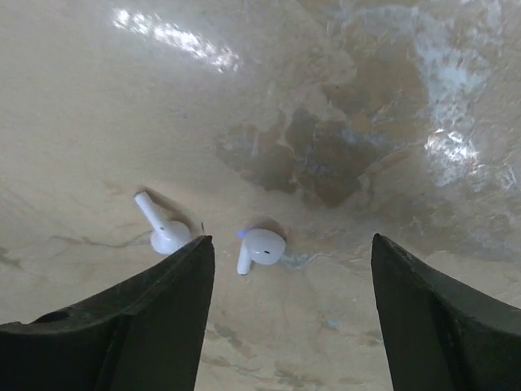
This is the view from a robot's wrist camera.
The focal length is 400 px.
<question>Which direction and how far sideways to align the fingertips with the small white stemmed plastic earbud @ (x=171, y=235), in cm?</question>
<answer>5.4 to the left</answer>
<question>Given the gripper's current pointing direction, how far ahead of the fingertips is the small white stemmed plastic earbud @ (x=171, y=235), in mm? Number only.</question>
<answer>16</answer>
